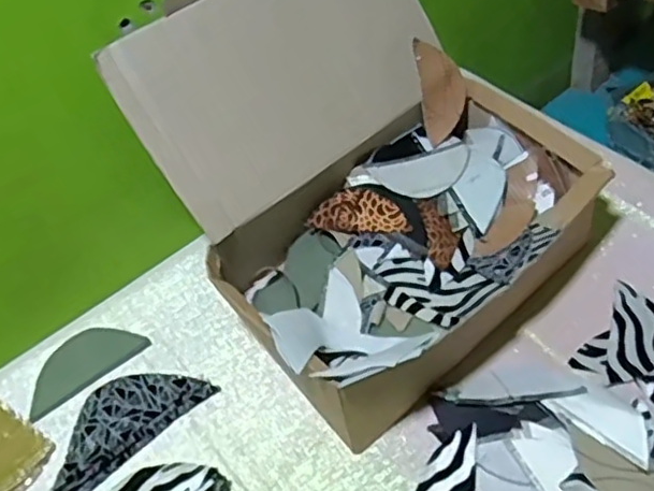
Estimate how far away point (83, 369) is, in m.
0.654
